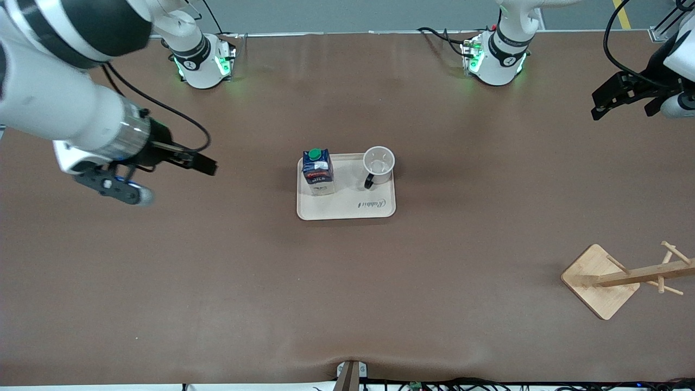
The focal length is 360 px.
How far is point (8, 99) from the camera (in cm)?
33.0
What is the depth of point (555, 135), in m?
1.20
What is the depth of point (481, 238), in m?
1.07
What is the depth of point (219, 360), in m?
0.97
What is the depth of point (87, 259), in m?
1.08
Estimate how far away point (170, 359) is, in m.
0.98
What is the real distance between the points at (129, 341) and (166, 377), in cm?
15.2
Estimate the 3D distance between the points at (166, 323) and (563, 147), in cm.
133.7
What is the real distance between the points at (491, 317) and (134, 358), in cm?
98.6
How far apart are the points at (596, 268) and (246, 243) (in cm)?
102.5
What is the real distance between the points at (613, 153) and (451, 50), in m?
0.65
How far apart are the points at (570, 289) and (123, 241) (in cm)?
132.9
